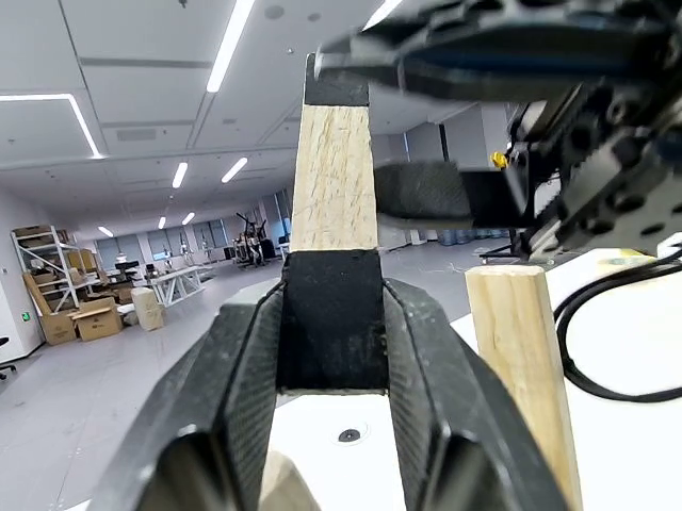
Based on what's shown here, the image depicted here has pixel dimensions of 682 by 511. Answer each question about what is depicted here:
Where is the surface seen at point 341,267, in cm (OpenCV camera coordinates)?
(0.0, -0.2, 9.3)

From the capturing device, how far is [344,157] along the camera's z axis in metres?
0.107

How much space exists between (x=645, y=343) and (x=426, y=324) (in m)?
0.653

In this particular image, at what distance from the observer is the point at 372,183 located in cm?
10.6

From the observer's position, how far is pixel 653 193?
0.109 m

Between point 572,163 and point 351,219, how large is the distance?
9.9cm

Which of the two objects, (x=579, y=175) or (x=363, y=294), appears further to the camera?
(x=579, y=175)

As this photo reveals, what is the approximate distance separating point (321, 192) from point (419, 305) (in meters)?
0.048

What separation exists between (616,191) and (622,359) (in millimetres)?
518

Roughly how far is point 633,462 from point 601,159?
1.177 ft

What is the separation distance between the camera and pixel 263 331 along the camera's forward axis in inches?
2.76

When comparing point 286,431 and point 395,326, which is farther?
point 286,431

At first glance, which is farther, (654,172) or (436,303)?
(654,172)

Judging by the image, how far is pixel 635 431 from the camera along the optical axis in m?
0.347

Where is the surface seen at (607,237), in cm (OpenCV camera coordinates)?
(10.2, -1.3, 12.4)

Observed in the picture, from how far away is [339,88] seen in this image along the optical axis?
12.0cm

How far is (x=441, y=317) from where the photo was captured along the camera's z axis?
0.068 metres

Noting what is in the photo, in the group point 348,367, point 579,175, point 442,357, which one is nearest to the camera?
point 442,357

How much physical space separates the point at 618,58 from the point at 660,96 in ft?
0.062

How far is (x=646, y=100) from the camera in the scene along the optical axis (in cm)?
10.1

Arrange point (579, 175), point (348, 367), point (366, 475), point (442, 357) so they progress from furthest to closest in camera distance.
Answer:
point (366, 475) → point (579, 175) → point (348, 367) → point (442, 357)

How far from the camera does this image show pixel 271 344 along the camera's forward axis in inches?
3.02

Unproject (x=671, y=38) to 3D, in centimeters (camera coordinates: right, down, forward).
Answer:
(9.8, -7.0, 9.2)
